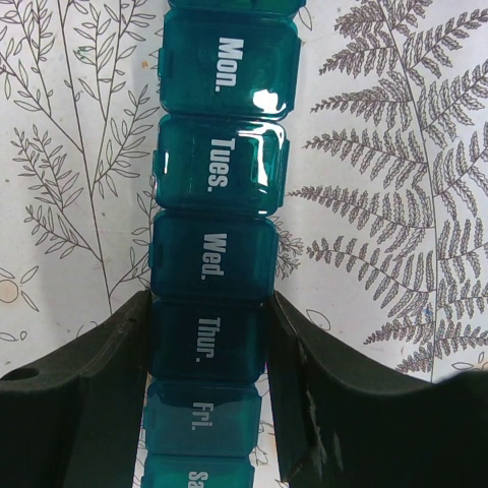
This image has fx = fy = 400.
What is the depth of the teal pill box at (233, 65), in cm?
11.7
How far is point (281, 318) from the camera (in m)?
0.116
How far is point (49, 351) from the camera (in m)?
0.156
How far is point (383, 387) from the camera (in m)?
0.064
